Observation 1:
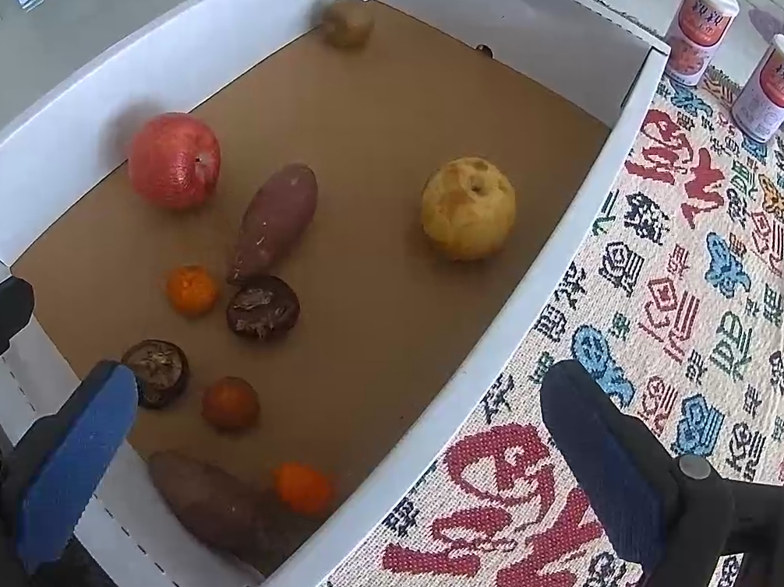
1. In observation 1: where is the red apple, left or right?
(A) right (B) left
(B) left
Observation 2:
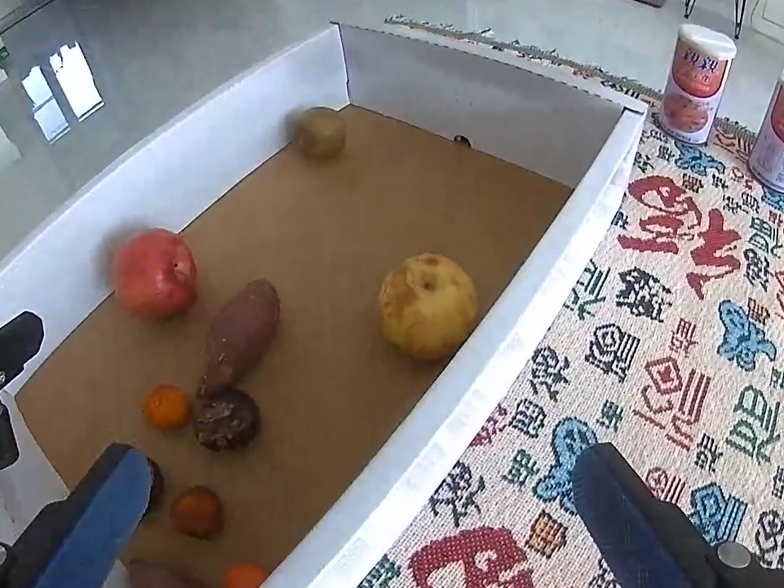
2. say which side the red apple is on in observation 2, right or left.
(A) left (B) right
(A) left
